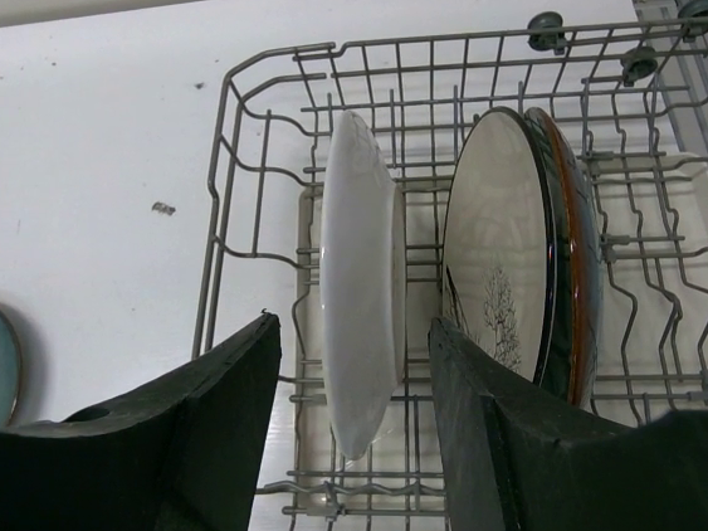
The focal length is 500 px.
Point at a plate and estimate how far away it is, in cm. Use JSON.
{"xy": [362, 254], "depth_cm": 23.8}
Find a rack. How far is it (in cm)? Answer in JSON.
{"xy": [630, 91], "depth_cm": 45.3}
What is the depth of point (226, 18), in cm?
64.0
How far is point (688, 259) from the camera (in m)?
0.414
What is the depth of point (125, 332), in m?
0.499
